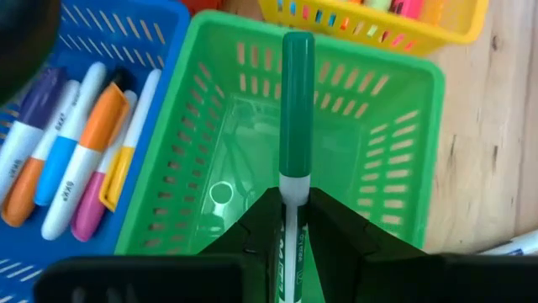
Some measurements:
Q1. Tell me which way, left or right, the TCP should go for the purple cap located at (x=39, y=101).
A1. Left

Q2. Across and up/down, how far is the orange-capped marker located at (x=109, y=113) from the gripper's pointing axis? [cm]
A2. Left 9.8 cm / up 2.6 cm

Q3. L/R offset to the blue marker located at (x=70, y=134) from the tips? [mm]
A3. Left 124 mm

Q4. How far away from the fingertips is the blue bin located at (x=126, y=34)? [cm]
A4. 12.6 cm

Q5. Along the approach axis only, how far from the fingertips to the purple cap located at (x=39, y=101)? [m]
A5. 0.057 m

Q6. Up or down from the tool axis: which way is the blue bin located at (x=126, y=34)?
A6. Up

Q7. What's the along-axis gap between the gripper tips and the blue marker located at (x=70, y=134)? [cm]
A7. 5.0 cm

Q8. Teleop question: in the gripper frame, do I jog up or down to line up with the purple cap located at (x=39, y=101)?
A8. Up

